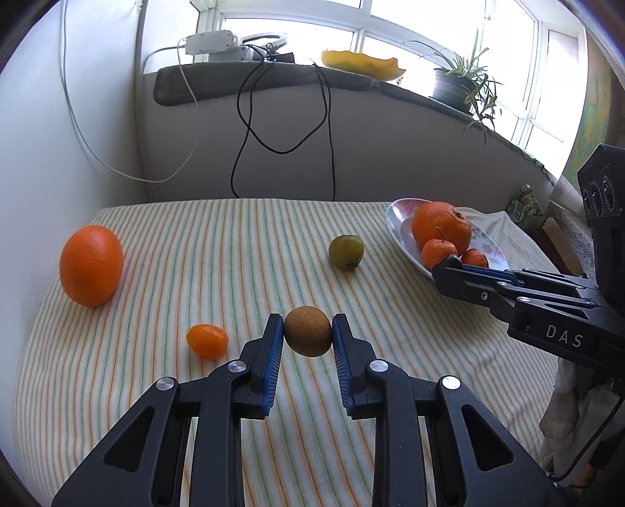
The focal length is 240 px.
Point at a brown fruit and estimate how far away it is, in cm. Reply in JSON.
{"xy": [307, 324], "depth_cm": 10.8}
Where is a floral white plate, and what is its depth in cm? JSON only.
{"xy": [400, 211], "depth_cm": 28.2}
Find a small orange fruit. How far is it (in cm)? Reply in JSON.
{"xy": [207, 340], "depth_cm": 13.8}
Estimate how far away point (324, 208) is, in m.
0.306
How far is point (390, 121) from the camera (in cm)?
43.6
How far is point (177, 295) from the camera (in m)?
0.177
